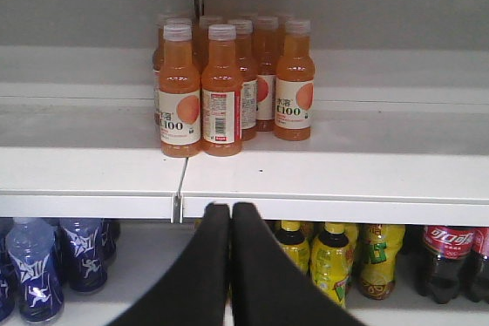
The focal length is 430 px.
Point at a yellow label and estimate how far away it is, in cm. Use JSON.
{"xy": [328, 262], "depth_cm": 67.5}
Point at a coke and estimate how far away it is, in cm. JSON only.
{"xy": [448, 244], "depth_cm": 73.8}
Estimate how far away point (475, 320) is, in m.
0.75
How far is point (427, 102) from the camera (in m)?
0.87
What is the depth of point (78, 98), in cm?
87.9
